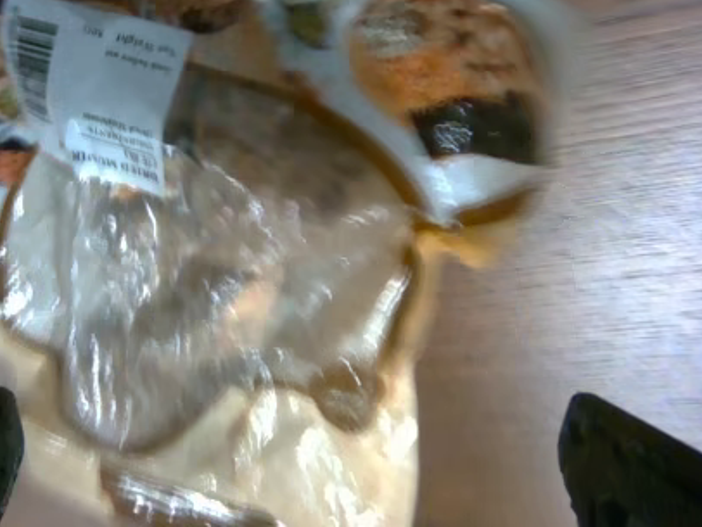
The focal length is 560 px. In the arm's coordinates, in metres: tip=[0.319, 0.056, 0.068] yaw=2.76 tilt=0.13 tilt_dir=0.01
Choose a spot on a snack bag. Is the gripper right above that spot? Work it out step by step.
Snack bag: at (208, 251)
Spot straight below the gripper: (311, 275)
Gap right in the picture: about -0.025 m
Gap up in the picture: about 0.003 m
Picture right, in the arm's axes = (cos(yaw), sin(yaw)) = (cos(2.76), sin(2.76)) = (-0.928, 0.372)
Picture up, in the arm's axes = (-sin(yaw), cos(yaw)) = (-0.372, -0.928)
Move = gap right * picture right + gap up * picture up = -0.025 * (-0.928, 0.372) + 0.003 * (-0.372, -0.928) = (0.022, -0.012) m
Target = tip + move = (0.319, 0.056) + (0.022, -0.012) = (0.341, 0.044) m
Distance to move = sqrt(0.022^2 + (-0.012)^2) = 0.025 m
Lined up (within 0.02 m)? 0.025 >= 0.02, so no
